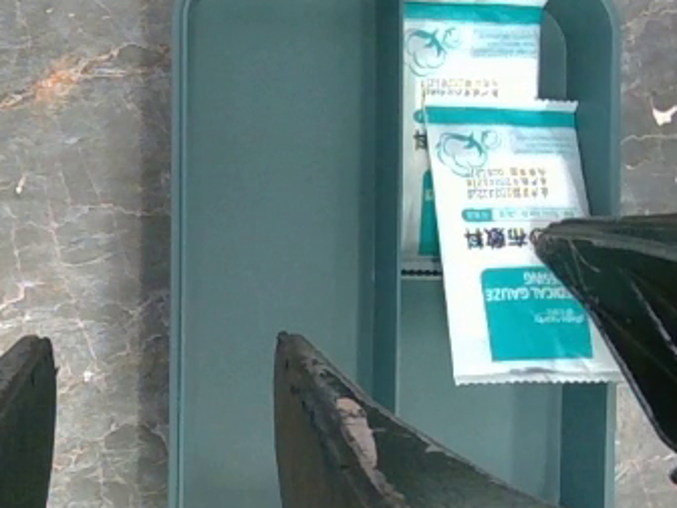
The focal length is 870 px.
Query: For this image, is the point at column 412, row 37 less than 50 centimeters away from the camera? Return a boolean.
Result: true
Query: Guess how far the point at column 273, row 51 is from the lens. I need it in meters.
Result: 0.317 meters
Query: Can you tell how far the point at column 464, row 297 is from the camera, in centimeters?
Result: 30.7 centimeters
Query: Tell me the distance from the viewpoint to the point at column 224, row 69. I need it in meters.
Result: 0.312 meters
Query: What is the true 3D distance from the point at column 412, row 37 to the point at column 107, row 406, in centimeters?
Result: 17.1 centimeters
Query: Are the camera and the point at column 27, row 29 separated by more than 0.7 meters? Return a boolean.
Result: false
